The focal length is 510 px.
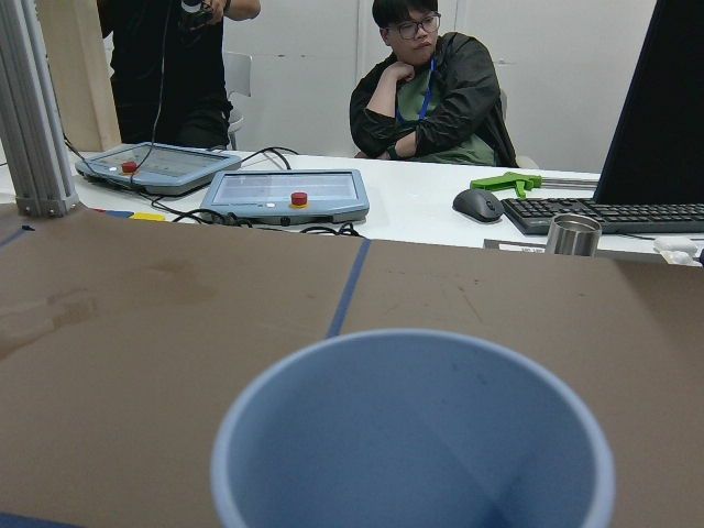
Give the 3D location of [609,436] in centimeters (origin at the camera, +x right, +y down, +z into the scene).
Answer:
(17.0, 11.5, 33.6)

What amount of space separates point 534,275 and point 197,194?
70.6cm

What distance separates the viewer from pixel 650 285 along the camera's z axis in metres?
0.517

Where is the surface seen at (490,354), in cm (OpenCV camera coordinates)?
(4.1, 2.8, 15.2)

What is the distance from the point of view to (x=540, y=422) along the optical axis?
0.141 m

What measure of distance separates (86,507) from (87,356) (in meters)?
0.145

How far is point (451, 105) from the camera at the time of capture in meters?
1.547

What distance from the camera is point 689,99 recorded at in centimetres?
56.9

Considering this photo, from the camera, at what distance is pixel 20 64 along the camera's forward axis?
541 millimetres

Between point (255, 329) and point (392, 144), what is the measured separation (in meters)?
1.277

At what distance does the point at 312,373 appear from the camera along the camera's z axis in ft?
0.497

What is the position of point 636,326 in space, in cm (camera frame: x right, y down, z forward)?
(25.2, 5.7, 45.2)

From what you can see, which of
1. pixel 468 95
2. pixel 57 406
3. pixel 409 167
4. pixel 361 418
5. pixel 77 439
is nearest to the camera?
pixel 361 418

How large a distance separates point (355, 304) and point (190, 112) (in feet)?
4.319

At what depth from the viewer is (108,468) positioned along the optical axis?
0.303m

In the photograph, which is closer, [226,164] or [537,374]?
[537,374]

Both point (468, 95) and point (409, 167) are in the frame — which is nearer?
point (409, 167)

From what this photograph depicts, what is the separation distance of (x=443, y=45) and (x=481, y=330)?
4.678ft

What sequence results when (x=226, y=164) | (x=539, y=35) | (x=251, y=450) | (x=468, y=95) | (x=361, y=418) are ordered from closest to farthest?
(x=251, y=450)
(x=361, y=418)
(x=226, y=164)
(x=468, y=95)
(x=539, y=35)

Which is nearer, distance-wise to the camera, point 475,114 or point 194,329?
point 194,329

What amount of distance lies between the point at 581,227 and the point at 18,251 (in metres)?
0.638

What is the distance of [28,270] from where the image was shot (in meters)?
0.516

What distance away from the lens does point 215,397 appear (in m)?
0.359
